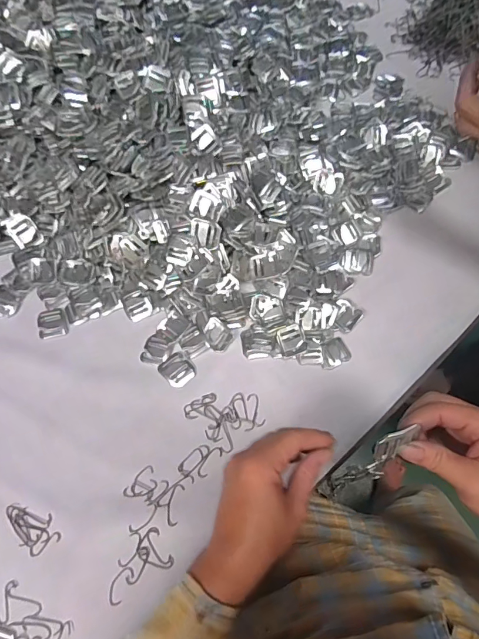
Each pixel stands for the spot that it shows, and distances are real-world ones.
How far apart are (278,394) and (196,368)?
0.313 feet

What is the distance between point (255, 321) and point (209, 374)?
0.078 metres

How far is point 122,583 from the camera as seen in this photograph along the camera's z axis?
38.3 centimetres

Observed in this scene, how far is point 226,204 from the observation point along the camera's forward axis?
507 mm

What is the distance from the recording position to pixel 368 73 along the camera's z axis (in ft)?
2.068

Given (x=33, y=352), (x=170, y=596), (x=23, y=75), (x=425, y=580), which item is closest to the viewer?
(x=170, y=596)

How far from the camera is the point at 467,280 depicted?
1.605ft

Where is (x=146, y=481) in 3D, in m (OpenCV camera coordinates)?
(-0.092, 0.166, 0.423)

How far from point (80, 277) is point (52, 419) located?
0.531 ft

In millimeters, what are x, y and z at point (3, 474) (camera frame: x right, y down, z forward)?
(-235, 159, 439)

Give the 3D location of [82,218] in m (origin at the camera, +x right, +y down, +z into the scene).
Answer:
(-0.172, -0.107, 0.526)

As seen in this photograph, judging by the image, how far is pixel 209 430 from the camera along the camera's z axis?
441 mm

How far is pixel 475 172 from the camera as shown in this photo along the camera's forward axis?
1.810 feet

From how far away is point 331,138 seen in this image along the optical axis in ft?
1.899

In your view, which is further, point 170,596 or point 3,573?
point 3,573

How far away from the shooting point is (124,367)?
1.565ft

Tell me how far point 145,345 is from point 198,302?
0.076m

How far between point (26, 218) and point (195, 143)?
0.214 m

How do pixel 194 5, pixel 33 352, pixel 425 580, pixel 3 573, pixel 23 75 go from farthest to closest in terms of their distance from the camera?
pixel 194 5 > pixel 23 75 > pixel 33 352 > pixel 3 573 > pixel 425 580

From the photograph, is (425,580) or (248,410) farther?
(248,410)

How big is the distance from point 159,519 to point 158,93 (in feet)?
1.572

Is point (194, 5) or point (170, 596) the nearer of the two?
point (170, 596)

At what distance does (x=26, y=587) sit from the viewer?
393 mm
